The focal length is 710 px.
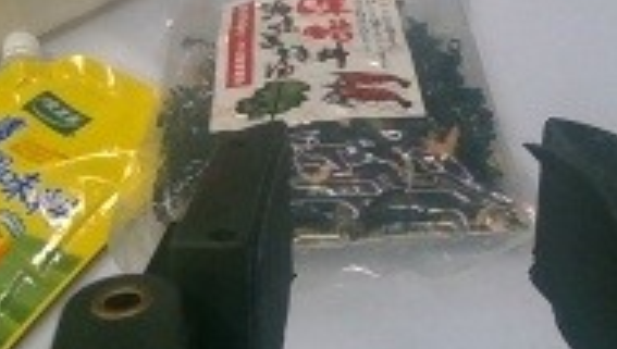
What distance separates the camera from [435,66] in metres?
0.356

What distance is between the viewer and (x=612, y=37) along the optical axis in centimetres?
39.1

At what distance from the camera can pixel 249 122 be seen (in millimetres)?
331

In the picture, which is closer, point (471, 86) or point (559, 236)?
point (559, 236)

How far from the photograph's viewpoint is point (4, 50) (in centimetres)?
40.5

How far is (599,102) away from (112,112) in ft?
0.834

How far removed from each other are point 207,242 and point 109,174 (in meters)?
0.284

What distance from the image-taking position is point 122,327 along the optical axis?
67 millimetres

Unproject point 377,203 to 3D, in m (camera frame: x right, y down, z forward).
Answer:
(0.030, 0.012, 0.302)

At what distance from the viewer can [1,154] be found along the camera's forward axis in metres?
0.347

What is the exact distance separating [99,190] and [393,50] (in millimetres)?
161

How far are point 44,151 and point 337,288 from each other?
0.160 metres

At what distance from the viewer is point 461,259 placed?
0.968 feet

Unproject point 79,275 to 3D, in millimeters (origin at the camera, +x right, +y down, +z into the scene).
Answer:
(-98, 43, 318)

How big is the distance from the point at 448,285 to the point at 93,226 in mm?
159

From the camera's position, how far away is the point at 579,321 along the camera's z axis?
0.085 meters

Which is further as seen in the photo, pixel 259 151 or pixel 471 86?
pixel 471 86

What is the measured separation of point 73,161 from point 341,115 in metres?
0.130

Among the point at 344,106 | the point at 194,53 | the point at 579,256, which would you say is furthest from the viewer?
the point at 194,53

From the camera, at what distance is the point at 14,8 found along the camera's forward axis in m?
0.409

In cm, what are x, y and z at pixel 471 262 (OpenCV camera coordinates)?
(6.9, 3.7, 29.6)

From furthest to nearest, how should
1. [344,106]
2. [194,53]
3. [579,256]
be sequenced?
[194,53], [344,106], [579,256]
